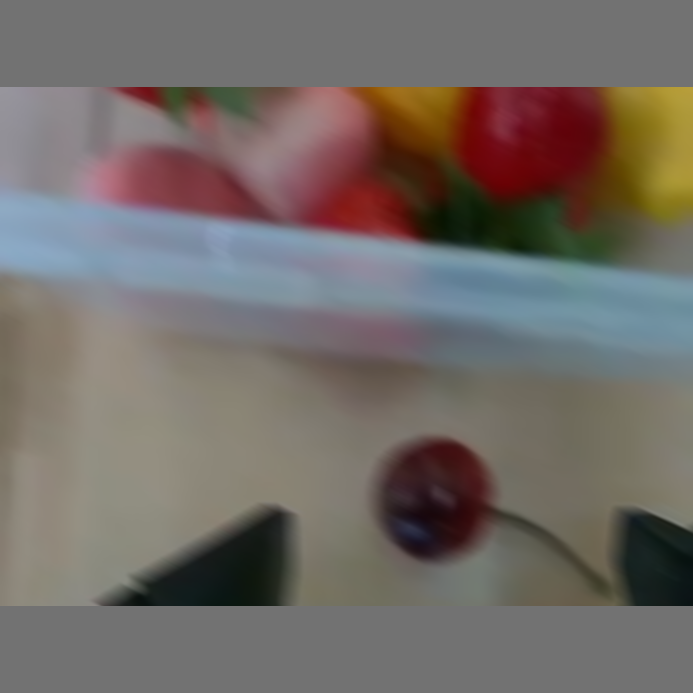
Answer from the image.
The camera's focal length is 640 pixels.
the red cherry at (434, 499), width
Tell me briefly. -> I'd say 2.2 cm.
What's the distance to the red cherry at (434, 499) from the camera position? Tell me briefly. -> Around 11.8 cm.
